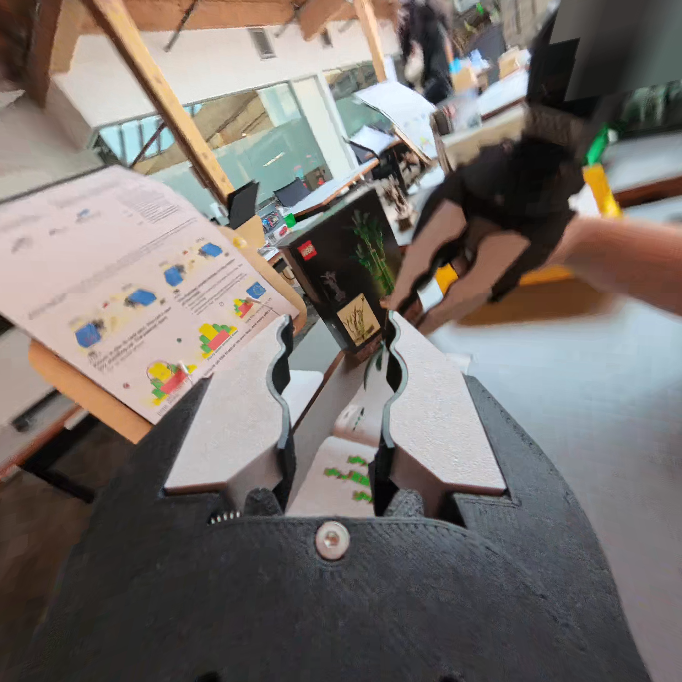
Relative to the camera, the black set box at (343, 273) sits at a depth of 0.500 meters.
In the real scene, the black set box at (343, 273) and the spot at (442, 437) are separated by 0.451 meters, point to point.
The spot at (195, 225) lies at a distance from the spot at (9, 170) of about 4.535 meters.
